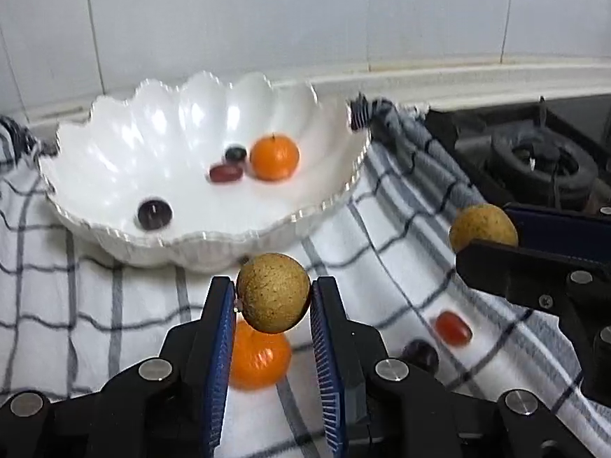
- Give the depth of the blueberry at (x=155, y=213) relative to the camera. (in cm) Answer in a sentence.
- From the viewpoint of this photo, the blueberry at (x=155, y=213) is 34.3 centimeters away.
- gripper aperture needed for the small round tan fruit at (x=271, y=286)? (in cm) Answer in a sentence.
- Width-wise, the small round tan fruit at (x=271, y=286) comes in at 2.0 centimeters.
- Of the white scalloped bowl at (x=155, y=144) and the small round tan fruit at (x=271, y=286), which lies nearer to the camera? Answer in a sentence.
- The white scalloped bowl at (x=155, y=144) and the small round tan fruit at (x=271, y=286) differ in depth, and the closer of them is the small round tan fruit.
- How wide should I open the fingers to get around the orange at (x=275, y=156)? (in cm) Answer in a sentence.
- The width across the orange at (x=275, y=156) works out to 4.6 centimeters.
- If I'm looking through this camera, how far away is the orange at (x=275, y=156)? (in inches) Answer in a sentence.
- From where the picture was taken, the orange at (x=275, y=156) is about 15.6 inches away.
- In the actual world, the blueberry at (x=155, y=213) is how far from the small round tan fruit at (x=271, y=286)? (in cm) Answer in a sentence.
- The straight-line distance between the blueberry at (x=155, y=213) and the small round tan fruit at (x=271, y=286) is 25.0 centimeters.
